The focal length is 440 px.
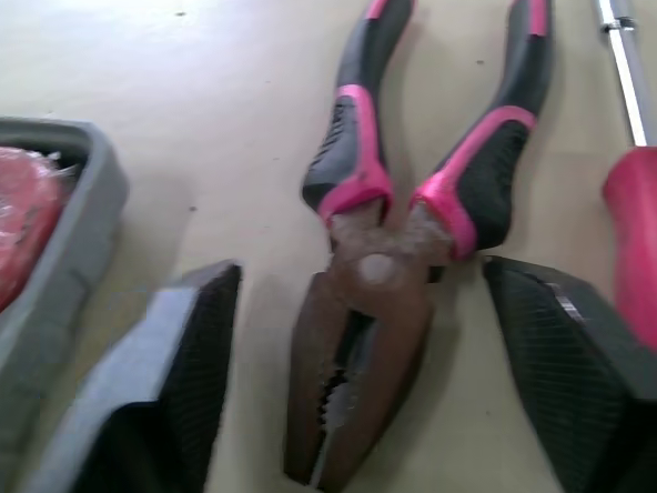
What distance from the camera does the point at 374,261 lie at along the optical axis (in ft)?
0.304

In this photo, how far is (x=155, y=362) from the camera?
6.2 centimetres

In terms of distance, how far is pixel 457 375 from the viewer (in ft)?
0.313

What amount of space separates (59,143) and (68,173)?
0.033 ft

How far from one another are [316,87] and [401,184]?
49 millimetres

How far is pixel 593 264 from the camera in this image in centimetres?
10.4

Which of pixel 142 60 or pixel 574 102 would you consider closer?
pixel 574 102

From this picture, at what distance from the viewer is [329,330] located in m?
0.089

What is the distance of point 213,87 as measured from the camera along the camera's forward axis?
149 mm

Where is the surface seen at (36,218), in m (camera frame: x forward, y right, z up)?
(0.100, -0.069, 0.007)

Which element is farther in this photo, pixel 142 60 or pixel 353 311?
pixel 142 60

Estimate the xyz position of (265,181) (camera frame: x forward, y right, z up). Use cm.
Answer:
(12.6, -1.8, 1.9)

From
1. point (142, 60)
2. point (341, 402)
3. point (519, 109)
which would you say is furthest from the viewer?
point (142, 60)

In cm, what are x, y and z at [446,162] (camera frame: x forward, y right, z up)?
(10.5, 2.9, 2.0)

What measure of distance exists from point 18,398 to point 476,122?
122 millimetres

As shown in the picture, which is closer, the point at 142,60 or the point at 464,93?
the point at 464,93

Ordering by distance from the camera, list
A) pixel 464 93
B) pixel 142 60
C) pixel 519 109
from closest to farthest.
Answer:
pixel 519 109 → pixel 464 93 → pixel 142 60

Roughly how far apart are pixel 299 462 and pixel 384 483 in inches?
0.76

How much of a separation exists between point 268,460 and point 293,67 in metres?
0.122

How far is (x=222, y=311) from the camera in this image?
8.9cm

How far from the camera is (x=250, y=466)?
8.9 centimetres

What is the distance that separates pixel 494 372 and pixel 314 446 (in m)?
0.042

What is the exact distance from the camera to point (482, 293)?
105 millimetres
